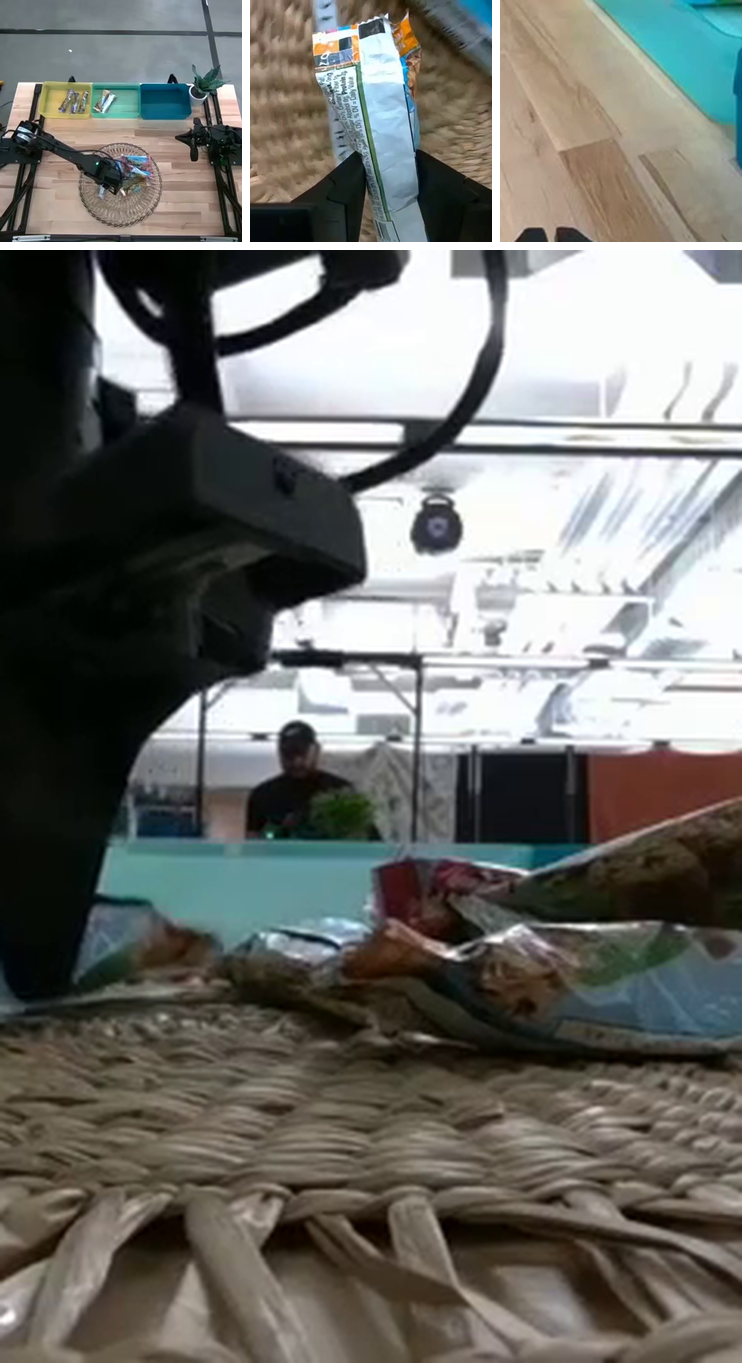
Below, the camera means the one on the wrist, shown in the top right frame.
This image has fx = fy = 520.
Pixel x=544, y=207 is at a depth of 30.6 cm.
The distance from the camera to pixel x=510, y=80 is 41.2 cm.
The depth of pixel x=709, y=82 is 35.2 cm.
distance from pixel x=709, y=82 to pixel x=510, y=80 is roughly 15.2 cm
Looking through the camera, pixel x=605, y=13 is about 48.2 cm away.
